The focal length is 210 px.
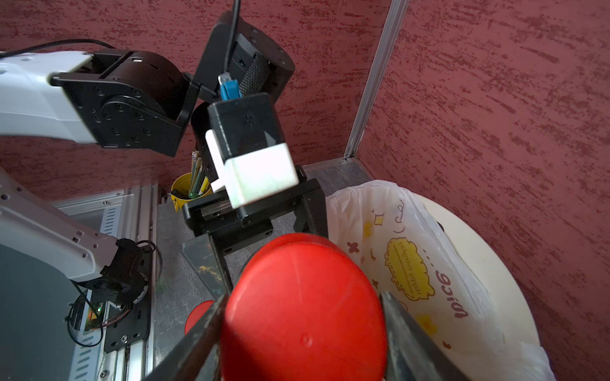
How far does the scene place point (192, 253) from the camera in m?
0.146

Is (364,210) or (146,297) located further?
(146,297)

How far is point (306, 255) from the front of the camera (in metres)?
0.082

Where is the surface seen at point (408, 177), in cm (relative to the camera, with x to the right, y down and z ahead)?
(34.8, -2.7, 69.4)

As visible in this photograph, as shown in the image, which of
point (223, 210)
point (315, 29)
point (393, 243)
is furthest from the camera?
point (315, 29)

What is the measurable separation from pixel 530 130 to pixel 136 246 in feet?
2.557

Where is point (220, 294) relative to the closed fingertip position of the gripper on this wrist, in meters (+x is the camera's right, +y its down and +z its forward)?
(-0.055, 0.017, 0.048)

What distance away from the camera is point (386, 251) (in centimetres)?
38.0

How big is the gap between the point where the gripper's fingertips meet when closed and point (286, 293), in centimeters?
2.2

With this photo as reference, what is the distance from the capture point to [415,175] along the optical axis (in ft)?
2.195

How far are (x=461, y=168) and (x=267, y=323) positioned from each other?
2.037ft

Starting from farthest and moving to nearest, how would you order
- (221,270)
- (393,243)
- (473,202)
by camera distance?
(473,202) → (393,243) → (221,270)

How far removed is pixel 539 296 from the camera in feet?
1.448

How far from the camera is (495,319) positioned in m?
0.272

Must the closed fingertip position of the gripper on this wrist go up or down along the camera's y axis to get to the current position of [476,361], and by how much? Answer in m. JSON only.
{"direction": "down", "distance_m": 0.145}

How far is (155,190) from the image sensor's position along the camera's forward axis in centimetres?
66.5

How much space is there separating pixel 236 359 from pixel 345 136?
858 millimetres

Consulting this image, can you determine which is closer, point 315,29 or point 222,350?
point 222,350

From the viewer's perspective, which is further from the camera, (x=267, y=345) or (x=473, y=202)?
(x=473, y=202)

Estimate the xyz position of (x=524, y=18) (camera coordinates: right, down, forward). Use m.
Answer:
(0.398, -0.279, 0.381)

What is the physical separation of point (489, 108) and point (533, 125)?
0.269 ft

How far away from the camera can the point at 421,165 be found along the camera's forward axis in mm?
638

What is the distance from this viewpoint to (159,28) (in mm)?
440

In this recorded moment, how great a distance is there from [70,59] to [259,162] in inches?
7.38

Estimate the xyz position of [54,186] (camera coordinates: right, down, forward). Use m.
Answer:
(-0.658, 0.000, 0.568)

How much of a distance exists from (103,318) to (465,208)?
0.845 meters

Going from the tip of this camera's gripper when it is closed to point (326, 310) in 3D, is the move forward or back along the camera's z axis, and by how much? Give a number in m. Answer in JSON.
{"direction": "back", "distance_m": 0.018}
